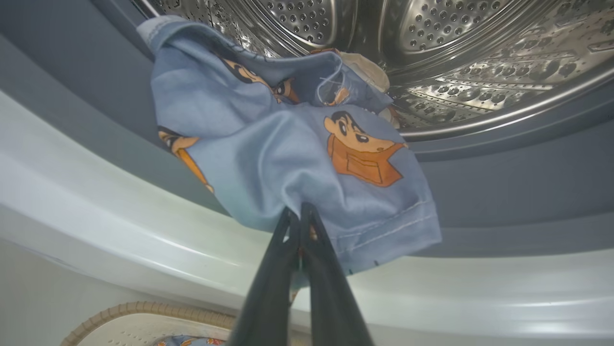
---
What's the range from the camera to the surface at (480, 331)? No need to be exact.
Roughly 12cm.
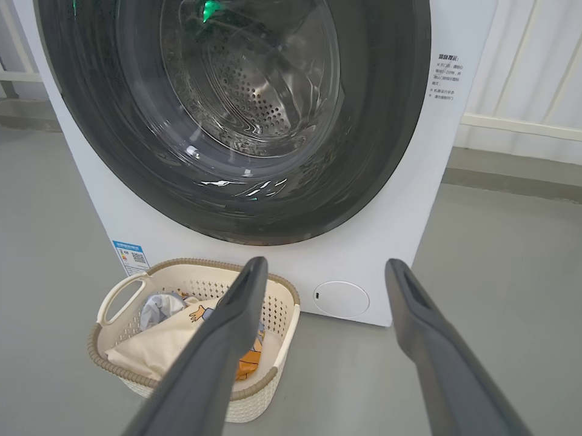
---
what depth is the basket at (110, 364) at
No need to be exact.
The camera is 39cm from the basket at (110, 364).
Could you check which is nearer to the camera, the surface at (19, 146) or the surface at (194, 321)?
It's the surface at (194, 321).
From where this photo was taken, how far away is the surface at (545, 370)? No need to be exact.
I'd say 49cm.
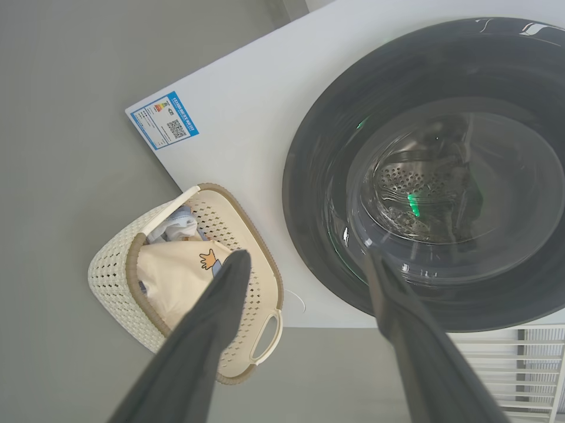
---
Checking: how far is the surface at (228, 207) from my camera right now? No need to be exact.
49cm, roughly.
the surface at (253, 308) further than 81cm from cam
Nope
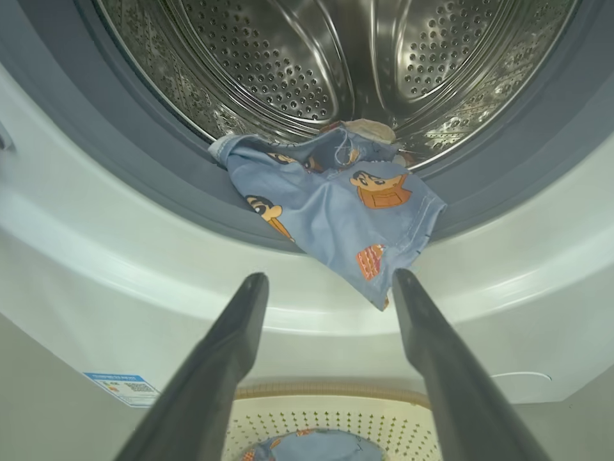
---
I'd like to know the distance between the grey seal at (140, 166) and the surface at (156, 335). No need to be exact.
Somewhere around 16cm.
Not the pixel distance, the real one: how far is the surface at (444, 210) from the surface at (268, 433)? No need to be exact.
Roughly 31cm in a straight line.
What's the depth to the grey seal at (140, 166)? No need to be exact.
19cm from the camera.
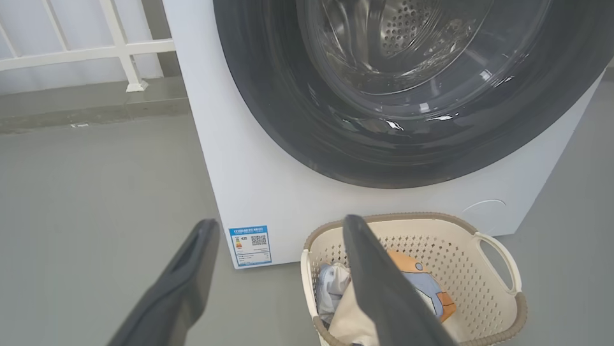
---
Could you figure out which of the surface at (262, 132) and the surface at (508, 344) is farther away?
The surface at (508, 344) is farther.
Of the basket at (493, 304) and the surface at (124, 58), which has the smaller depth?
The basket at (493, 304), it seems.
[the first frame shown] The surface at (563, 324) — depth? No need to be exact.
The depth is 11cm.
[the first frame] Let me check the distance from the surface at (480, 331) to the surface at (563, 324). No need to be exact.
Roughly 4cm.
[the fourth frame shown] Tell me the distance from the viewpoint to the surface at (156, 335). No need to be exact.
The surface at (156, 335) sits about 28cm away.
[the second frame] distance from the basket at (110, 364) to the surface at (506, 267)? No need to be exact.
85cm
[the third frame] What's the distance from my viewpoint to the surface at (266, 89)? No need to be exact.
36cm or so.
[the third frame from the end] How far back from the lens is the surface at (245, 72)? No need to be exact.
36cm.
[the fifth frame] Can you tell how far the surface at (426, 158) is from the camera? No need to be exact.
Depth: 44cm.
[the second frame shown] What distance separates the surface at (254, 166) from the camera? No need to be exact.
Depth: 45cm.
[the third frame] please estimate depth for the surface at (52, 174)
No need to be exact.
About 39cm from the camera.
